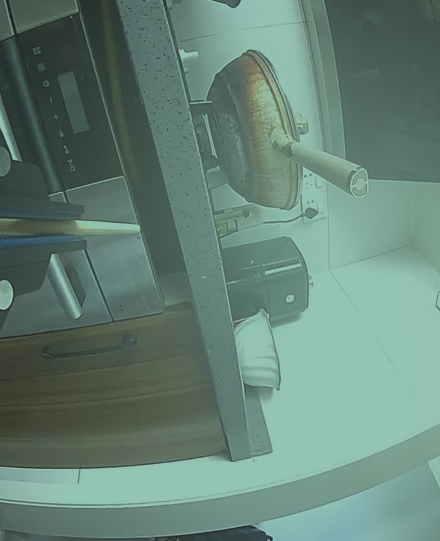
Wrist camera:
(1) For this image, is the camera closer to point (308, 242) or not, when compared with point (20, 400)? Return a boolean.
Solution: false
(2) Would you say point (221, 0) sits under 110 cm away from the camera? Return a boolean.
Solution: true
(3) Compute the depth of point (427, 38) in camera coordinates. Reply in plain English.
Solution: I'd estimate 64.6 cm.
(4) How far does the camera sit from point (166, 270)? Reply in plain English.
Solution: The camera is 56.7 cm from point (166, 270).
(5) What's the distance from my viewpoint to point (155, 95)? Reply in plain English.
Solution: Its depth is about 32.3 cm.
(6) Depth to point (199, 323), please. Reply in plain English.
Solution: Estimated at 49.0 cm.
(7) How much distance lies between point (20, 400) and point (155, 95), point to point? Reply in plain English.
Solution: Close to 57.5 cm.
